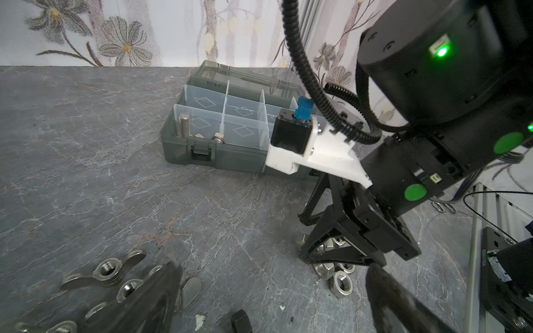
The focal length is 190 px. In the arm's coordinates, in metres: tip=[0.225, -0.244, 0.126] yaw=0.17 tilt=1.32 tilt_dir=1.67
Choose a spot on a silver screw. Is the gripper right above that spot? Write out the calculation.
Silver screw: pixel (184, 116)
Going straight down, the gripper lands at: (238, 316)
Error right in the image ~ -0.113 m
Error up in the image ~ 0.206 m
Image right, in the arm's axes = (cos(yaw), sin(yaw)) = (cos(0.17), sin(0.17)) = (0.986, 0.169)
Image up, in the arm's axes = (-sin(yaw), cos(yaw)) = (-0.169, 0.986)
Move = error right * image right + error up * image up = -0.113 * (0.986, 0.169) + 0.206 * (-0.169, 0.986) = (-0.146, 0.184) m
Target = tip + move = (0.225, -0.244) + (-0.146, 0.184) = (0.079, -0.060) m
Distance to move = sqrt((-0.146)**2 + 0.184**2) = 0.235 m
Lined up (within 0.02 m)? 0.235 >= 0.02, so no
